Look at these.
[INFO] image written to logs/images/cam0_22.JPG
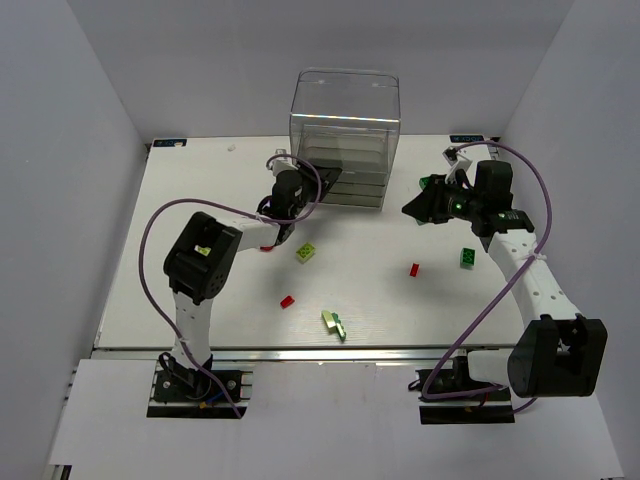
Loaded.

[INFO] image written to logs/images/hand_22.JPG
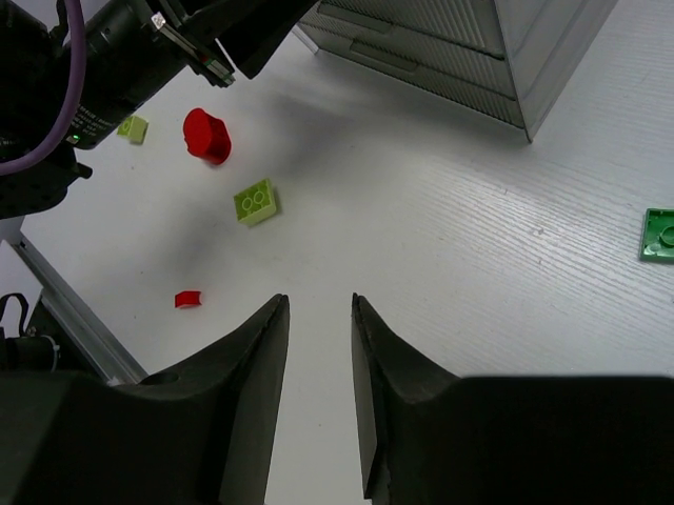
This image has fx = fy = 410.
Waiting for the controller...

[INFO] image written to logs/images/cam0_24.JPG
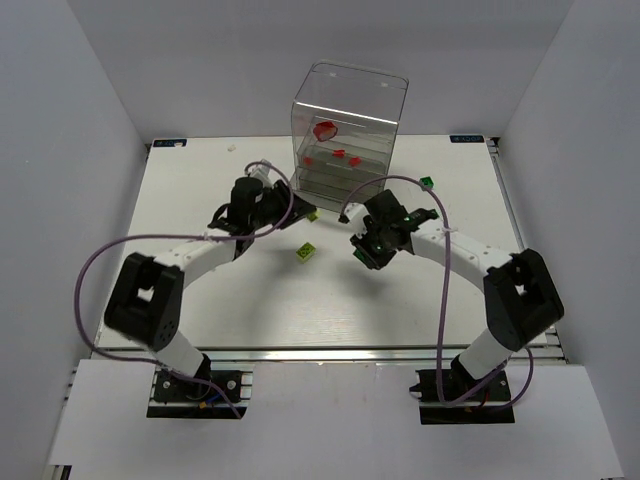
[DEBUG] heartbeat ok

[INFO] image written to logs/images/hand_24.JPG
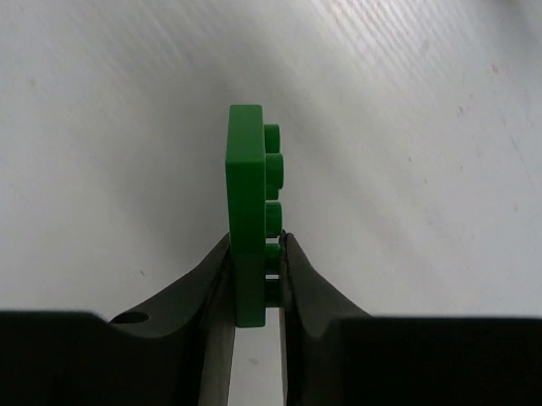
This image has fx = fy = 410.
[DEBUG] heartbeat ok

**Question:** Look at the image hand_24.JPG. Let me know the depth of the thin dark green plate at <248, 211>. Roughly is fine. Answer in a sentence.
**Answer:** The scene depth at the thin dark green plate at <248, 211> is 4 in.

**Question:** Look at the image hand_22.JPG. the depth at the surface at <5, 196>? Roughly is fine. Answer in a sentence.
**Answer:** The surface at <5, 196> is at a depth of 11 in.

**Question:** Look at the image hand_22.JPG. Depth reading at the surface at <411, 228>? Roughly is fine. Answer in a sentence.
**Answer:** From where the picture was taken, the surface at <411, 228> is about 14 in away.

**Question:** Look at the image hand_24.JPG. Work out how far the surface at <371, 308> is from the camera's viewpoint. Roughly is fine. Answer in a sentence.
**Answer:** The surface at <371, 308> has a depth from the camera of 9 in.

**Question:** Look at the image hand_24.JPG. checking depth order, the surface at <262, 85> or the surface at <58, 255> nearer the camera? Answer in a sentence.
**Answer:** Comparing the surface at <262, 85> with the surface at <58, 255>, the nearer to the camera is the surface at <262, 85>.

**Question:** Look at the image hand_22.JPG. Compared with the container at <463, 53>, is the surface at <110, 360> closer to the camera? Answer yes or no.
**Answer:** No.

